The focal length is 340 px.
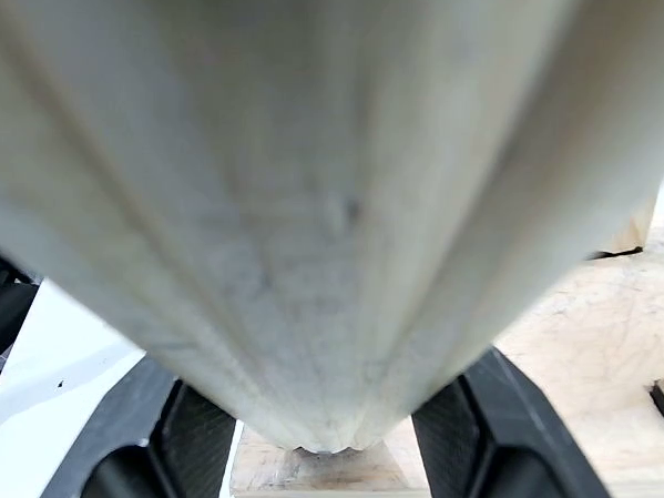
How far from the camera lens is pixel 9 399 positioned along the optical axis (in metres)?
0.268

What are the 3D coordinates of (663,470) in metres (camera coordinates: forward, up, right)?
(0.087, -0.060, 0.091)

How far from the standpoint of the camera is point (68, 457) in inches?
2.02

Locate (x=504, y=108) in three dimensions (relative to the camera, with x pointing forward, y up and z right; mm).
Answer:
(32, 13, 16)

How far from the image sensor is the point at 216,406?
0.069 m

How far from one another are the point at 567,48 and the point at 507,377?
0.173ft

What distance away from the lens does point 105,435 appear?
0.053m

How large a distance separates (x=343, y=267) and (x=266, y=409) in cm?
4.2

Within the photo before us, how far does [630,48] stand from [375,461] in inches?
4.04

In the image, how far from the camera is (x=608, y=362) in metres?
0.111

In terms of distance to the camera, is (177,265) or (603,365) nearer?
(177,265)

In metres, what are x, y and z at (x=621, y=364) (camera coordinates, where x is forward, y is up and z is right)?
(0.110, -0.038, 0.095)

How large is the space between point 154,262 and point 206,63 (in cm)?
2.4

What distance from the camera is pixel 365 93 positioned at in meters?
0.031

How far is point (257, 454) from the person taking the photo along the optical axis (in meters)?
0.102

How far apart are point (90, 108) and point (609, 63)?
0.046m

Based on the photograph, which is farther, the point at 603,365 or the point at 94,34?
the point at 603,365

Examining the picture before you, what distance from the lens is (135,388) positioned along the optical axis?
60 millimetres

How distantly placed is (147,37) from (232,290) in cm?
2.8

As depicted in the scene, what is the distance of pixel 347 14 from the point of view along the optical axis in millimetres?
28

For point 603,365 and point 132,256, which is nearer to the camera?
point 132,256
